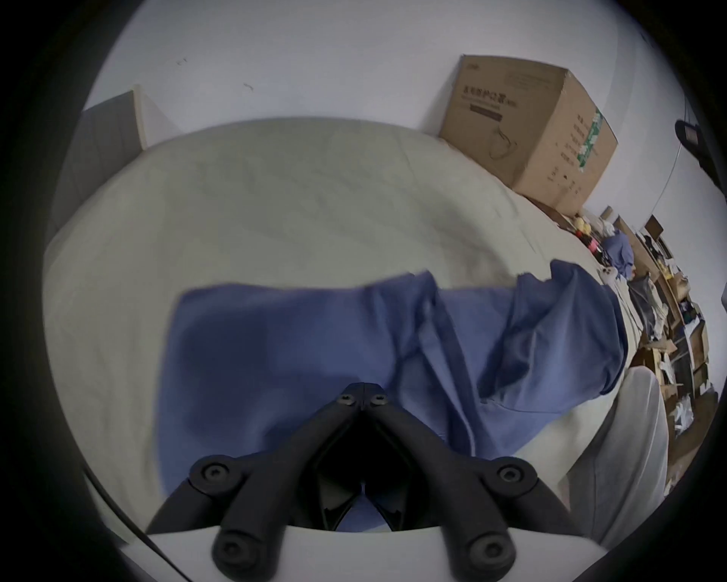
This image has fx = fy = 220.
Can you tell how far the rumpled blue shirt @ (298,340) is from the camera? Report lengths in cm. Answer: It's 13.9 centimetres away.
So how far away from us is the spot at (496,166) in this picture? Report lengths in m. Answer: Somewhere near 0.582 metres.
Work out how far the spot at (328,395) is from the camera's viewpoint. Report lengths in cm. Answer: I'd estimate 12.3 centimetres.
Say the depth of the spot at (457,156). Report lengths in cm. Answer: The depth is 61.3 centimetres.
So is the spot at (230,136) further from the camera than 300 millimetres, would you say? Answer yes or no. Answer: Yes
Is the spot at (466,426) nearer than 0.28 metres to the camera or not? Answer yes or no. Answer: Yes
